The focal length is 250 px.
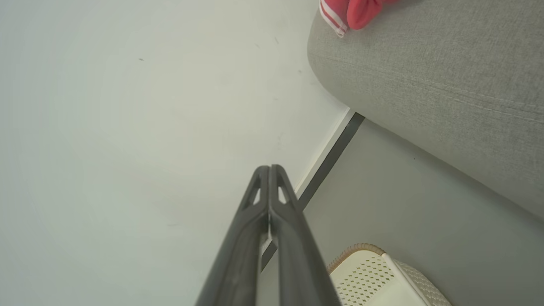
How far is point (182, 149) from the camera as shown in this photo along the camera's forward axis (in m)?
0.603

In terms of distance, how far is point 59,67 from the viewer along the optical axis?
48.1 cm

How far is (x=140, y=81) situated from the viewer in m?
0.528

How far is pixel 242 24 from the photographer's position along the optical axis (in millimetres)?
537

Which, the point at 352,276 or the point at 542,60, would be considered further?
the point at 352,276

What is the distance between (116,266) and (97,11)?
631 millimetres

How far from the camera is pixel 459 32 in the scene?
0.589 ft

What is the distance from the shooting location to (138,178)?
602 mm

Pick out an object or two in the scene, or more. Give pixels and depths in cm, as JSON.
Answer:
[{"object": "pale wall", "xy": [109, 92], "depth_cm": 52.1}]

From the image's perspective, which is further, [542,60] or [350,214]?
[350,214]

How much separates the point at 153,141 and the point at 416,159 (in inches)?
23.20

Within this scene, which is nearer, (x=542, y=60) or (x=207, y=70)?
(x=542, y=60)

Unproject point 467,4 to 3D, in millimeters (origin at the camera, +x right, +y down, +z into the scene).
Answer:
(146, -112, 178)

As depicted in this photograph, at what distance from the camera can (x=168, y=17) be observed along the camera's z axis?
499 mm

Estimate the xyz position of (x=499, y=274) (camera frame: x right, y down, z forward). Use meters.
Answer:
(0.339, 0.181, 0.331)

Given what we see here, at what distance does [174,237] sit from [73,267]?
0.909 ft

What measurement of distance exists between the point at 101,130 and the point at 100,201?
0.601ft

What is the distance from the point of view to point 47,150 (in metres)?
0.530
